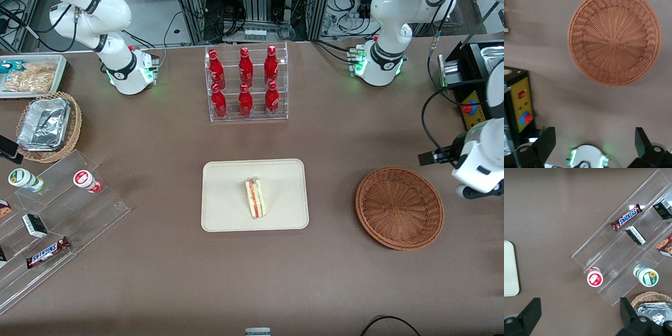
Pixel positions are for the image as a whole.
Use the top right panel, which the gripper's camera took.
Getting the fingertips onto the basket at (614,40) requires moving 0.041 metres right, 0.155 metres up and 0.324 metres forward.
